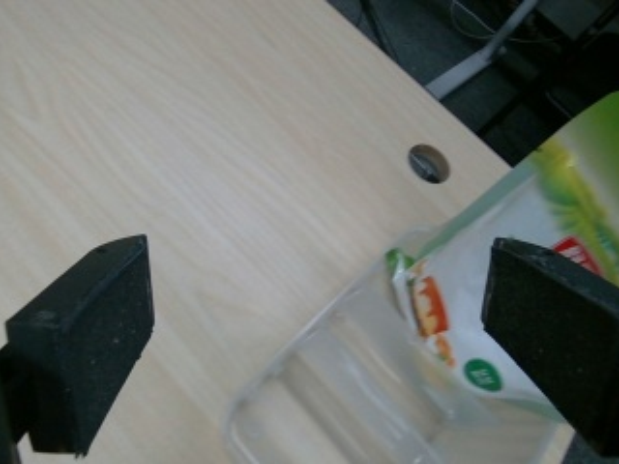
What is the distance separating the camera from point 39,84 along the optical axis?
0.35m

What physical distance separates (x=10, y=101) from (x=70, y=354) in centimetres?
37.6

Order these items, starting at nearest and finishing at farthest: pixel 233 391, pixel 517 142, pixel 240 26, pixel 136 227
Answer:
pixel 233 391, pixel 136 227, pixel 240 26, pixel 517 142

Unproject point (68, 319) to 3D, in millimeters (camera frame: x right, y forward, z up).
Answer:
(-37, 62, -13)

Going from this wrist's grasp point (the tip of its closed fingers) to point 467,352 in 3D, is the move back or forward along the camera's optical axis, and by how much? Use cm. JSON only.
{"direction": "forward", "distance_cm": 17.5}

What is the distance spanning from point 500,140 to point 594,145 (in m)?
1.46

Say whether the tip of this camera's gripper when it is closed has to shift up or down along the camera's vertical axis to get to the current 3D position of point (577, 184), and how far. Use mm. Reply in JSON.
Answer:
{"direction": "up", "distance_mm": 33}

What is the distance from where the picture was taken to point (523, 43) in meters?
1.86

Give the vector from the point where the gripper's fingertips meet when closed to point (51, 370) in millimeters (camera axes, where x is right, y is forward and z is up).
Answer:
(-40, -52, -14)

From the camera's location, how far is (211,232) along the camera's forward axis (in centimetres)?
34.5

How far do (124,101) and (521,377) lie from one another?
1.245 feet

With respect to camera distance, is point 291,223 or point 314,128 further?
point 314,128

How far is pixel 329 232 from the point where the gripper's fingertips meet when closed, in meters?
0.27

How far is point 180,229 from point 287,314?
11.0cm

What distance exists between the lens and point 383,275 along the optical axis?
0.38 m

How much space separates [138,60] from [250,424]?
0.34m

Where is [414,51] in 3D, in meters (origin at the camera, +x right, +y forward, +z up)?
(0.402, 1.636, 0.694)

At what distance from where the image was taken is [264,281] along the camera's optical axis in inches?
13.42

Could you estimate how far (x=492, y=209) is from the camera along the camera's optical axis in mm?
285

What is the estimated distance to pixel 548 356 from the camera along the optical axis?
8.3 centimetres

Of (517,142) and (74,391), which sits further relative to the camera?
(517,142)

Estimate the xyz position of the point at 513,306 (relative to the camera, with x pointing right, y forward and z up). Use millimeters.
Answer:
(44, 93, -16)

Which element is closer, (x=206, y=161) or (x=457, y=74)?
(x=206, y=161)

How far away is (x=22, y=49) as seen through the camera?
0.36m

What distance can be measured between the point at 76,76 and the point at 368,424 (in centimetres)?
38.8

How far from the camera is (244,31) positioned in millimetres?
456

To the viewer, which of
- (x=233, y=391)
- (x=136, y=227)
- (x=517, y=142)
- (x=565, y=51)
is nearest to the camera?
(x=233, y=391)
